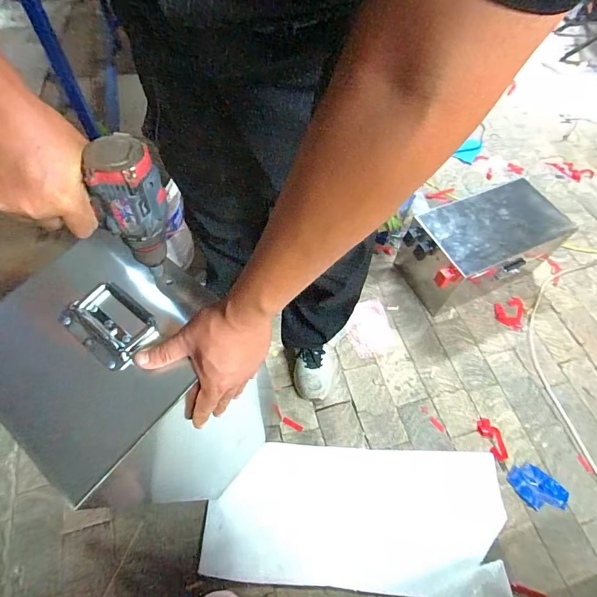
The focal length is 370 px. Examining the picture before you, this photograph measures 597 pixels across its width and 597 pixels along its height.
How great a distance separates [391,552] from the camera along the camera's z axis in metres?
0.93

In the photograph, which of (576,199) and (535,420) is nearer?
(535,420)

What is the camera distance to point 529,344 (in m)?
1.21

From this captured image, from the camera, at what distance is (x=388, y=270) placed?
1.35 metres

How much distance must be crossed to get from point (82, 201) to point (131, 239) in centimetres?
6.1

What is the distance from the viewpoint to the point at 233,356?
391 millimetres

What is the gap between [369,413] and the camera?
1072mm

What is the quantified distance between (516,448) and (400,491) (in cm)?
34.8

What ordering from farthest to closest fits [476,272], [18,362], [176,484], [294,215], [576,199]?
[576,199] > [476,272] > [176,484] > [18,362] > [294,215]

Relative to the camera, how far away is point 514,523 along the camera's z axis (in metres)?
0.94

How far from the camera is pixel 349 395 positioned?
3.576 ft

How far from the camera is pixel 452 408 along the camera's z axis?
42.92 inches

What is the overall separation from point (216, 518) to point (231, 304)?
786 mm

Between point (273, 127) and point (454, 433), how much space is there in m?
0.98

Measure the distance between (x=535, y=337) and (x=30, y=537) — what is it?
1520 mm

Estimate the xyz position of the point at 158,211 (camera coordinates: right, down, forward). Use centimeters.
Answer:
(-14.2, -8.8, 37.4)

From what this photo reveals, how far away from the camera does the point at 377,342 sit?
1.18 metres

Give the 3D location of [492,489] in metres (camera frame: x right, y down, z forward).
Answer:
(0.515, 0.506, 0.980)

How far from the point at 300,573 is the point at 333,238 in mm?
911

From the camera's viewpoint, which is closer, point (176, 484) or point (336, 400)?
point (176, 484)

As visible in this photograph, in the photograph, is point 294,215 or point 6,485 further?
point 6,485

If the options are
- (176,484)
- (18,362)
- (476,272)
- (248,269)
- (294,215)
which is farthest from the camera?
(476,272)

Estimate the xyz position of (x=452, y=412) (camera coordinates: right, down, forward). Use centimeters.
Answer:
(45.1, 33.5, 108.4)
